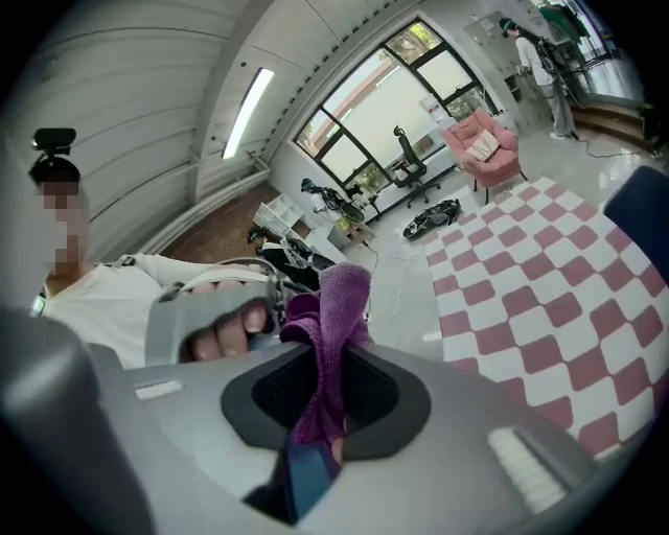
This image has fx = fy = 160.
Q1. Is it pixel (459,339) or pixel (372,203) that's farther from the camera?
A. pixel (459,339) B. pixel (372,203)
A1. B

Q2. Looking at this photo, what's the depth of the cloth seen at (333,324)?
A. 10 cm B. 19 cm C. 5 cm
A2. A

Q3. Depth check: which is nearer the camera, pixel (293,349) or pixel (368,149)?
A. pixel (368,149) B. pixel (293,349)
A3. B

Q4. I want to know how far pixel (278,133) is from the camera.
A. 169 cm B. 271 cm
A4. B

